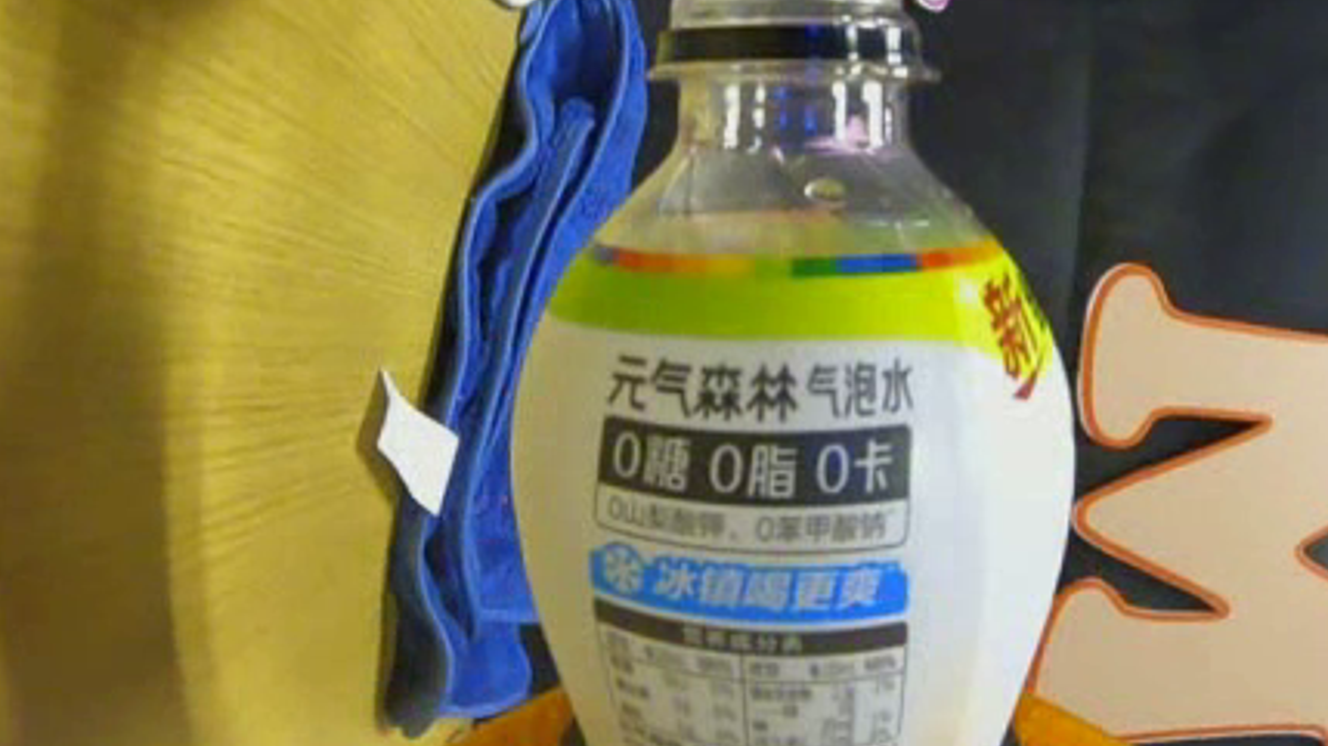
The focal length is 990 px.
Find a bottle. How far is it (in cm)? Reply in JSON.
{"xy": [797, 450], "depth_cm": 8.1}
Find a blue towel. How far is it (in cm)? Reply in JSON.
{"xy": [564, 196], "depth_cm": 37.3}
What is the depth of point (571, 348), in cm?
8.9
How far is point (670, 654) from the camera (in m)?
0.085
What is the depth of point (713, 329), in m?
0.083
